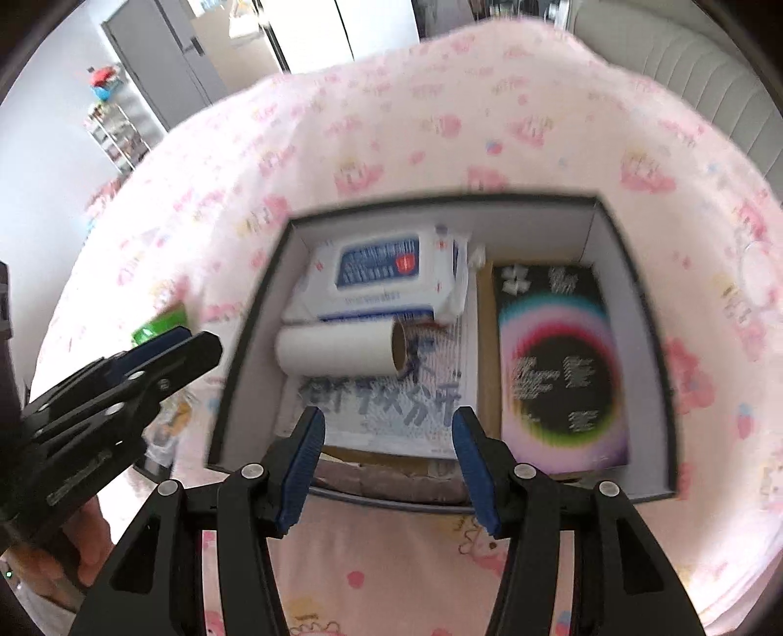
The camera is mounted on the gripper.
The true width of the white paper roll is 1.8 inches.
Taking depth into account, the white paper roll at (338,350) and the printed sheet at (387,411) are 2.4 inches apart.
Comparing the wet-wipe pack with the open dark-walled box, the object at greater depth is the wet-wipe pack.
